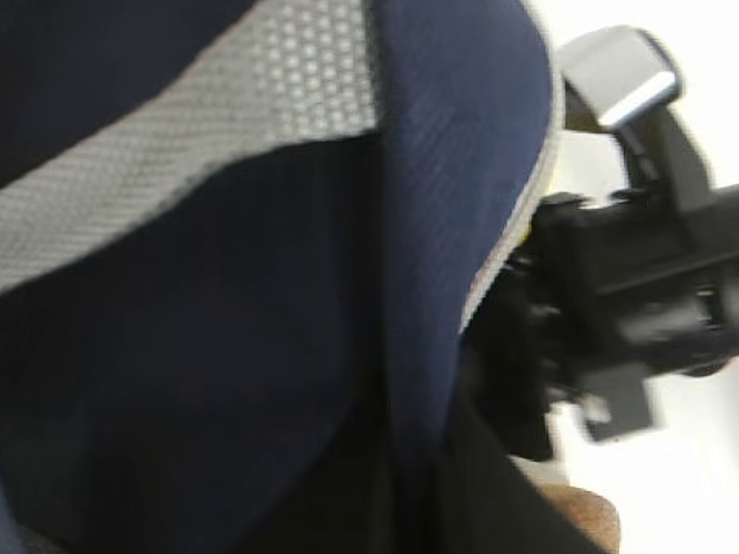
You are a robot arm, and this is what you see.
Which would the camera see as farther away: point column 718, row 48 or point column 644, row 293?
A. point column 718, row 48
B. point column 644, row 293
A. point column 718, row 48
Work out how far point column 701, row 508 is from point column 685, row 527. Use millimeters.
18 millimetres.
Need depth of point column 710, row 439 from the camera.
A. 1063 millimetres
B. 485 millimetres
B. 485 millimetres
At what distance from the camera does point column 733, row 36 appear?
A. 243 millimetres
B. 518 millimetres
B. 518 millimetres
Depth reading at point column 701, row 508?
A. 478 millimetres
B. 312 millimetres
A. 478 millimetres
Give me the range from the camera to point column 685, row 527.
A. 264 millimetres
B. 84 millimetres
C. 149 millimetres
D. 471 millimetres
D. 471 millimetres
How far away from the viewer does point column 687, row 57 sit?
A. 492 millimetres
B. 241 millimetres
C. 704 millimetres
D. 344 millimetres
A. 492 millimetres
